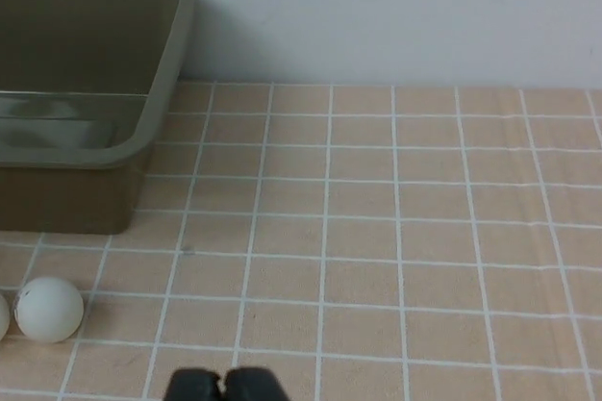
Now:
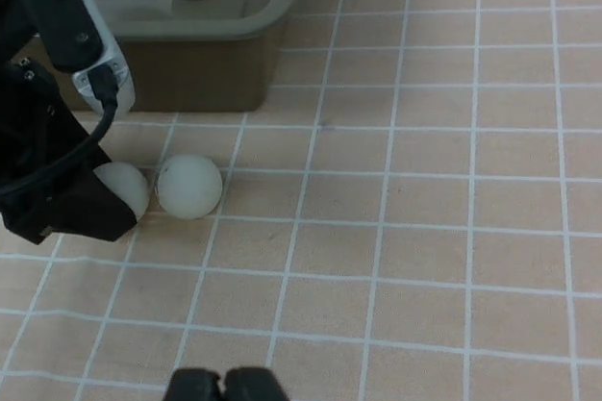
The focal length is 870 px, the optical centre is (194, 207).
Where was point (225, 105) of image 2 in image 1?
[90, 228]
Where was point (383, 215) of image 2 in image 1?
[238, 341]
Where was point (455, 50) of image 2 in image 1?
[308, 182]
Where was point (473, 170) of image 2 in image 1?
[323, 298]
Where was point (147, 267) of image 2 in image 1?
[3, 393]
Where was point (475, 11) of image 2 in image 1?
[327, 146]
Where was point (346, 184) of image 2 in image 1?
[204, 309]
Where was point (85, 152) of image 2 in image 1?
moved
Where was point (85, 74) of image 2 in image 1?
moved
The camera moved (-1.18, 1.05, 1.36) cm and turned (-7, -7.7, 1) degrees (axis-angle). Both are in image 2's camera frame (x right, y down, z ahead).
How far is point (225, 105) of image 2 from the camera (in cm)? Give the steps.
In image 1: (90, 228)
Lens distortion: small
Corrected for the turn = (90, 228) rotated by (7, 7.7, -1) degrees = (207, 122)
Shift in x = 207 − 225 = -18 px
Pixels from centre = 207 − 194 = 13 px
Depth = (focal length × move right − pixels from centre × move ahead) / shift = (870 × (-1.18) − 13 × 1.36) / (-18) = (-1026.6 − 17.68) / (-18) = -1044.28 / (-18) = 58.0 cm
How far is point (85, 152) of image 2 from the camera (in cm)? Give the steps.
In image 1: it moved, so can't triangulate
Estimated depth ≈ 40.7 cm
